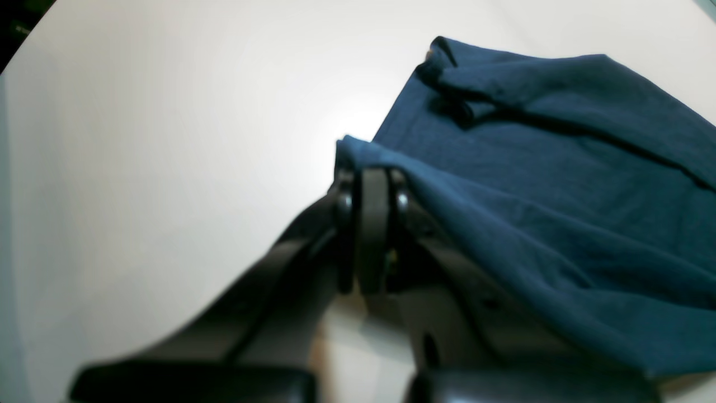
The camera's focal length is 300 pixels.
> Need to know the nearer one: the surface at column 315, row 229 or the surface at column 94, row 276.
the surface at column 315, row 229
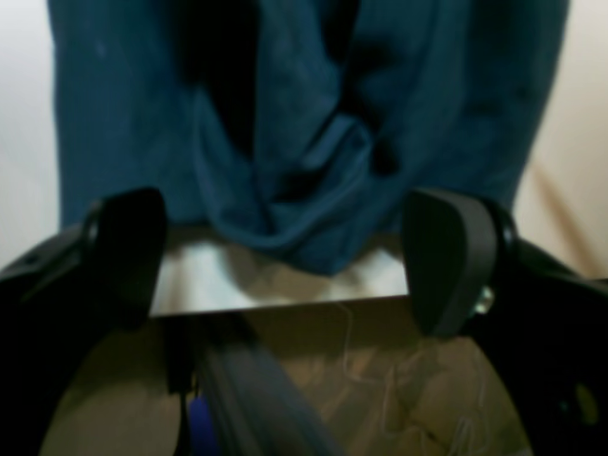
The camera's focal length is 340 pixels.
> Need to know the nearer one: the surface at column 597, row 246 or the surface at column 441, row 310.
the surface at column 441, row 310
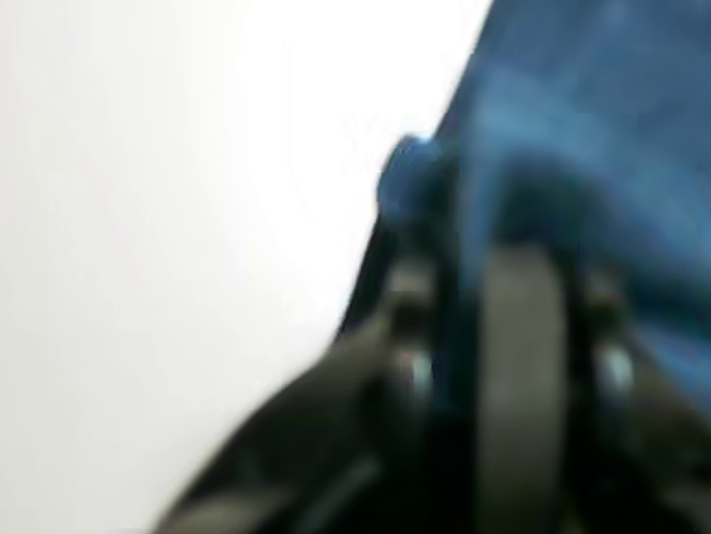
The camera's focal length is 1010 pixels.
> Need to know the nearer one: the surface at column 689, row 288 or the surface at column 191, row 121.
the surface at column 689, row 288
